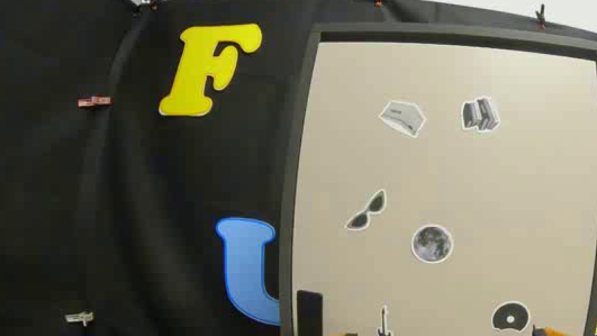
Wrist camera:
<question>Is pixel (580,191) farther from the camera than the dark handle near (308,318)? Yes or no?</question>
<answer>No</answer>
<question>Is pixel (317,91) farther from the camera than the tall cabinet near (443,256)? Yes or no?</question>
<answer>Yes</answer>
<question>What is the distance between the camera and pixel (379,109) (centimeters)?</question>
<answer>Somewhere near 41.2 centimeters.</answer>
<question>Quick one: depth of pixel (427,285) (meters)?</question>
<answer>Its depth is about 0.360 meters.</answer>
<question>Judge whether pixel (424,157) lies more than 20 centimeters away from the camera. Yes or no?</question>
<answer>Yes</answer>
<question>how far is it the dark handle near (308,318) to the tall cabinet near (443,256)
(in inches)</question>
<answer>Roughly 7.1 inches in a straight line.</answer>
